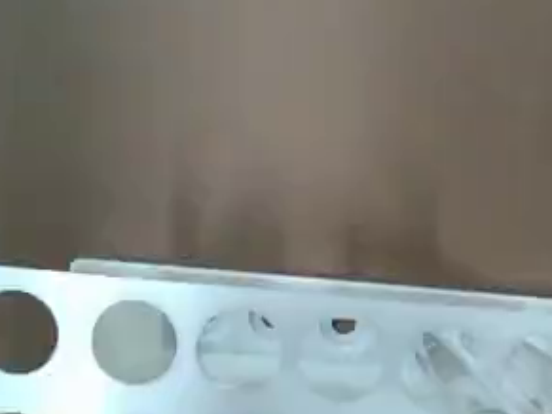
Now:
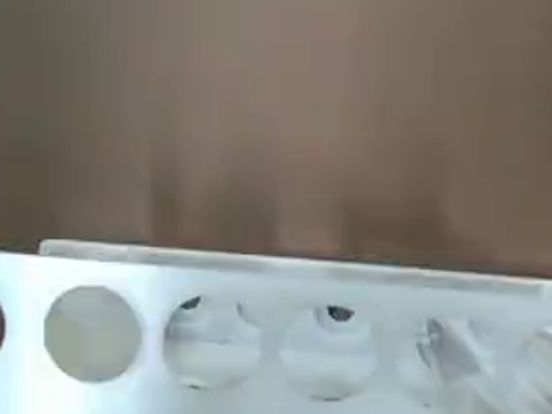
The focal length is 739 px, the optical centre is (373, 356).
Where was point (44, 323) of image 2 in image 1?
[92, 333]
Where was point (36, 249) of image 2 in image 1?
[71, 266]
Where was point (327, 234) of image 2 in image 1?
[331, 255]
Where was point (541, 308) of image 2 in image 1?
[524, 322]
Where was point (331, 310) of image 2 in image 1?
[336, 323]
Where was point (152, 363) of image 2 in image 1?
[187, 368]
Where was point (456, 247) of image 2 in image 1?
[448, 266]
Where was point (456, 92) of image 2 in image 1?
[448, 126]
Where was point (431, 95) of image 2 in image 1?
[426, 130]
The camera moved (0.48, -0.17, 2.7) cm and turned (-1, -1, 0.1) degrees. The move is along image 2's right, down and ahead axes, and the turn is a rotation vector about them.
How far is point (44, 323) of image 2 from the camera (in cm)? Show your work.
In image 1: (92, 333)
Lens distortion: small
Corrected for the turn = (92, 333) rotated by (1, 1, -0.1) degrees = (106, 321)
Disparity in x = 106 − 44 = 62 px
Pixels from centre = 106 − 373 = -267 px
Depth = (focal length × move right − pixels from centre × move ahead) / disparity = (739 × 0.48 − (-267) × 2.7) / 62 = (354.72 − (-720.9)) / 62 = 1075.62 / 62 = 17.3 cm
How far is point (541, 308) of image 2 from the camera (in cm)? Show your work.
In image 1: (524, 322)
Lens distortion: small
Corrected for the turn = (524, 322) rotated by (1, 1, -0.1) degrees = (538, 309)
Disparity in x = 538 − 541 = -3 px, too small to triangulate
Estimated depth ≈ 17.4 cm
